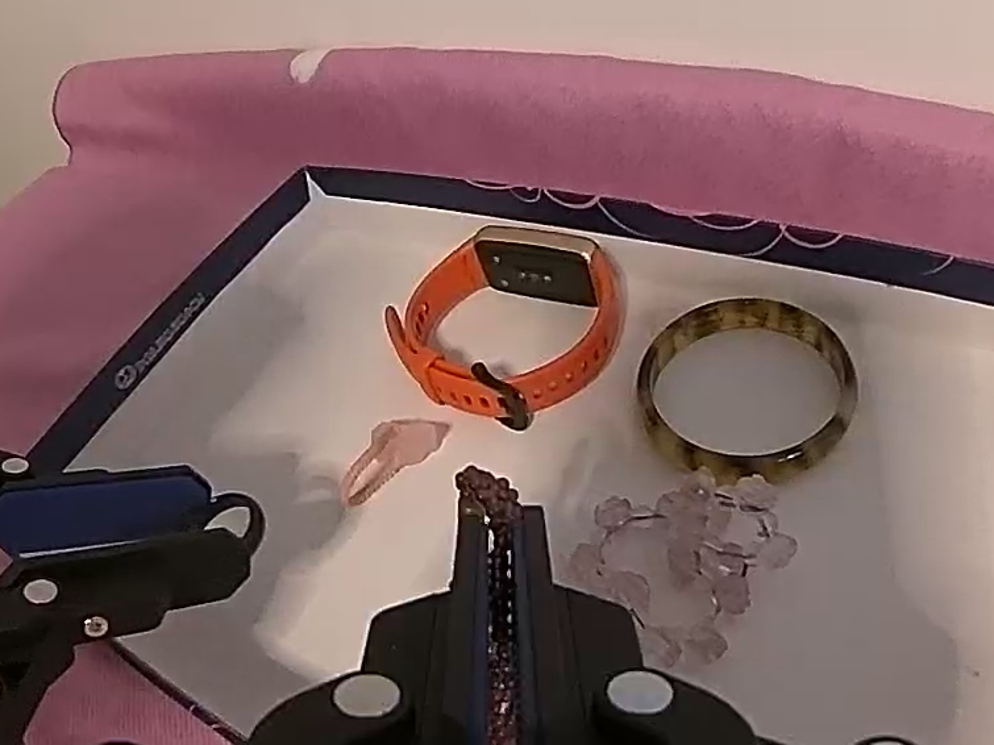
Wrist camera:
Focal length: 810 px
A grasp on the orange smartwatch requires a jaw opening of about three inches.
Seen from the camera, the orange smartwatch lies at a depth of ten inches.
